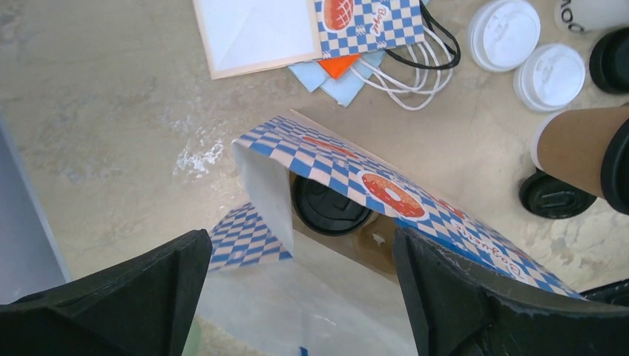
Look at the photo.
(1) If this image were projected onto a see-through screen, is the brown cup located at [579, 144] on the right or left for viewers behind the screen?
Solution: Left.
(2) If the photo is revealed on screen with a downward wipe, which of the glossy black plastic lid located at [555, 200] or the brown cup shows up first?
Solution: The brown cup.
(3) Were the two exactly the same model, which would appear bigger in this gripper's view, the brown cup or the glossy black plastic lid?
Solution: The brown cup.
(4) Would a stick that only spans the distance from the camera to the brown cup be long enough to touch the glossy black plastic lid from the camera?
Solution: No.
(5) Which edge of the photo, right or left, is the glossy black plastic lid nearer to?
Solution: Right.
